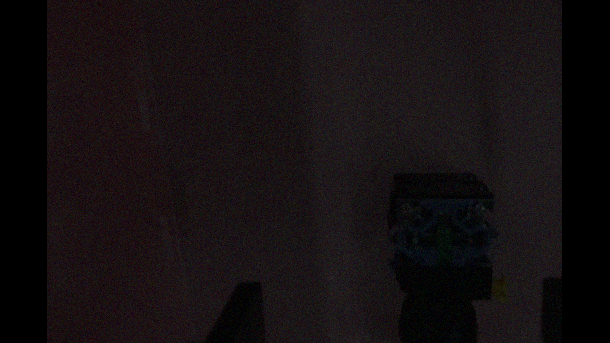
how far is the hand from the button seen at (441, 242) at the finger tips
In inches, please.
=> 1
